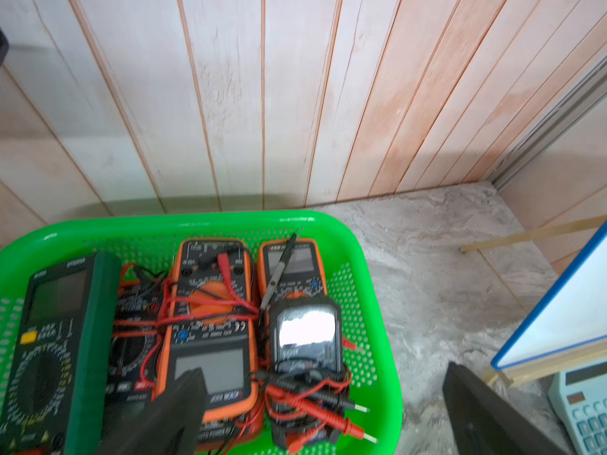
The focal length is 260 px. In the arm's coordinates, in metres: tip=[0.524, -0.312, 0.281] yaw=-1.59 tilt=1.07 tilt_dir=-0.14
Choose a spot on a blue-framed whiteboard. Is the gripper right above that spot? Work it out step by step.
Blue-framed whiteboard: pixel (605, 283)
Going straight down, the gripper lands at: (290, 397)
Offset right in the image: about 0.285 m
Offset up in the image: about 0.084 m
Image right, in the arm's axes = (cos(yaw), sin(yaw)) = (cos(-1.59), sin(-1.59)) = (-0.019, -1.000)
Image up, in the arm's axes = (-sin(yaw), cos(yaw)) = (1.000, -0.019)
Move = offset right * image right + offset up * image up = 0.285 * (-0.019, -1.000) + 0.084 * (1.000, -0.019) = (0.079, -0.287) m
Target = tip + move = (0.524, -0.312) + (0.079, -0.287) = (0.603, -0.599) m
Distance to move = sqrt(0.079^2 + (-0.287)^2) = 0.298 m
Lined up (within 0.02 m)? 0.298 >= 0.02, so no
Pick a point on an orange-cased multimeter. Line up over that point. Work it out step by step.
Orange-cased multimeter: pixel (211, 316)
Going straight down, the gripper lands at: (290, 397)
Offset right in the image: about -0.078 m
Offset up in the image: about 0.064 m
Image right, in the arm's axes = (cos(yaw), sin(yaw)) = (cos(-1.59), sin(-1.59)) = (-0.019, -1.000)
Image up, in the arm's axes = (-sin(yaw), cos(yaw)) = (1.000, -0.019)
Move = offset right * image right + offset up * image up = -0.078 * (-0.019, -1.000) + 0.064 * (1.000, -0.019) = (0.065, 0.077) m
Target = tip + move = (0.524, -0.312) + (0.065, 0.077) = (0.589, -0.235) m
Distance to move = sqrt(0.065^2 + 0.077^2) = 0.101 m
Lined up before moving (within 0.02 m)? 0.101 >= 0.02, so no
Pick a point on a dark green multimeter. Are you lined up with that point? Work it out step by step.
Dark green multimeter: pixel (57, 334)
Going straight down, the gripper lands at: (290, 397)
Offset right in the image: about -0.202 m
Offset up in the image: about 0.043 m
Image right, in the arm's axes = (cos(yaw), sin(yaw)) = (cos(-1.59), sin(-1.59)) = (-0.019, -1.000)
Image up, in the arm's axes = (-sin(yaw), cos(yaw)) = (1.000, -0.019)
Move = offset right * image right + offset up * image up = -0.202 * (-0.019, -1.000) + 0.043 * (1.000, -0.019) = (0.047, 0.201) m
Target = tip + move = (0.524, -0.312) + (0.047, 0.201) = (0.571, -0.111) m
Distance to move = sqrt(0.047^2 + 0.201^2) = 0.206 m
Lined up (within 0.02 m)? 0.206 >= 0.02, so no
